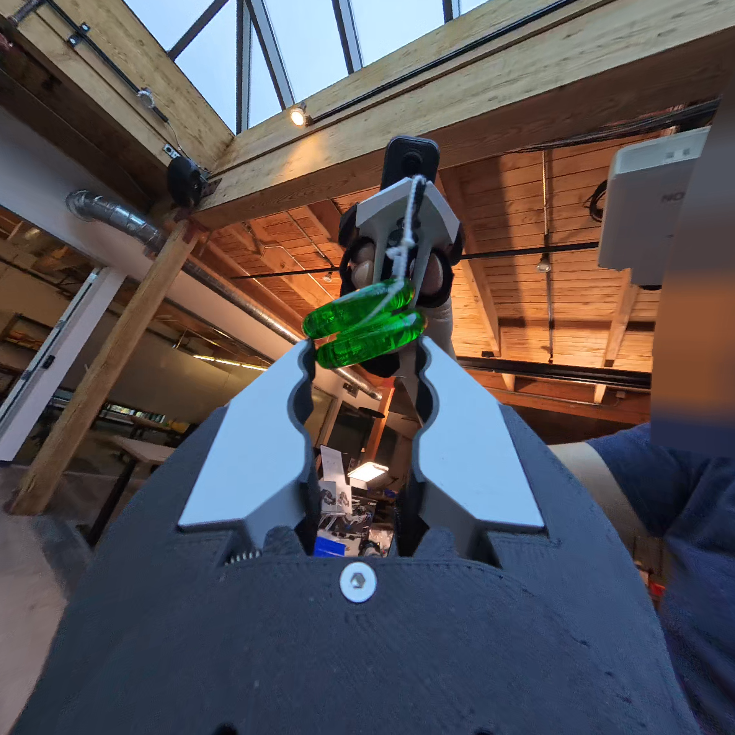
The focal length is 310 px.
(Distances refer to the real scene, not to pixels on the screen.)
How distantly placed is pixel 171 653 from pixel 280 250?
4458 mm

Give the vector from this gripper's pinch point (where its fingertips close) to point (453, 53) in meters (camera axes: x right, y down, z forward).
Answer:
(0.486, -1.754, 1.581)

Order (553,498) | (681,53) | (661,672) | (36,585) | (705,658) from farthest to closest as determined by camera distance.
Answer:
(36,585)
(681,53)
(705,658)
(553,498)
(661,672)

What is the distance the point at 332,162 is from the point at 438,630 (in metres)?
2.387

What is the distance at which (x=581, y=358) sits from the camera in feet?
13.973

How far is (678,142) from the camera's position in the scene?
117.5cm

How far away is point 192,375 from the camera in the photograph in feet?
15.231

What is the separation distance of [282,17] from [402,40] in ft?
3.818

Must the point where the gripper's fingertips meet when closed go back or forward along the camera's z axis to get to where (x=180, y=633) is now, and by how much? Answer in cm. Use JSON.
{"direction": "back", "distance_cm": 10.8}

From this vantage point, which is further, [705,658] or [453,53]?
[453,53]

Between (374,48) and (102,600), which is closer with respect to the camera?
(102,600)

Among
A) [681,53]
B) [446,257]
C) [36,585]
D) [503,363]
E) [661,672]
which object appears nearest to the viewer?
[661,672]

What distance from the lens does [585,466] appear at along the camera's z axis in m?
0.336

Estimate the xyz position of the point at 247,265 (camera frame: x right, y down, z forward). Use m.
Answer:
(-1.879, -1.608, 4.843)

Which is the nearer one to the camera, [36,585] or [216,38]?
[36,585]

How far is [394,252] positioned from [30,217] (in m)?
4.729

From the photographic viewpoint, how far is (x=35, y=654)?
1344mm

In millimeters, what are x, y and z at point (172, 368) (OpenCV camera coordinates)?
(-2779, 14, 4402)

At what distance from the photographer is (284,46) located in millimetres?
2845

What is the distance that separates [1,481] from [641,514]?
451.2cm

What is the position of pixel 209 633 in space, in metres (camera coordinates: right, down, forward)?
(-0.023, 0.039, 0.045)

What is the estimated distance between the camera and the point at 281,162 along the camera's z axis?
94.98 inches

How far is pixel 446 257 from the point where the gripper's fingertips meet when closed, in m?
0.087

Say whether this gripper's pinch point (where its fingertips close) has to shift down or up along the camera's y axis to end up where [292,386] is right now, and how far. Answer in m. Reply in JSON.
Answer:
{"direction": "down", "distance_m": 0.021}

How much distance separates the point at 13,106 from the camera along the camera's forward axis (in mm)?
2929

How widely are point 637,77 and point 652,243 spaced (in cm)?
66.8

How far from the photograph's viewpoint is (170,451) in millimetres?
2865
